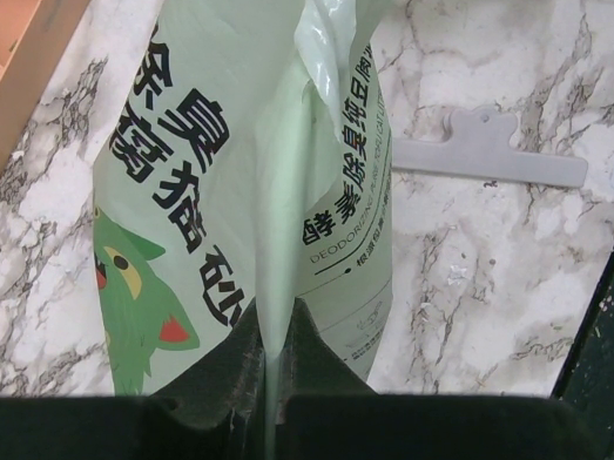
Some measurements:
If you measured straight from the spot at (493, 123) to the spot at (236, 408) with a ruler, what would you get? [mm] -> Approximately 318 millimeters.
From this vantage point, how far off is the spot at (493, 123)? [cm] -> Approximately 34.2 centimeters.
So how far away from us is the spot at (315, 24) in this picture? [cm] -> Approximately 12.0 centimeters.
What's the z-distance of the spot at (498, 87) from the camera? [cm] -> Approximately 35.9 centimeters.
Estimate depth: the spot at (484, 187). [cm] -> Approximately 34.9 centimeters.
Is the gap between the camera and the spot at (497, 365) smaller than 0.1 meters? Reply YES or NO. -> NO.
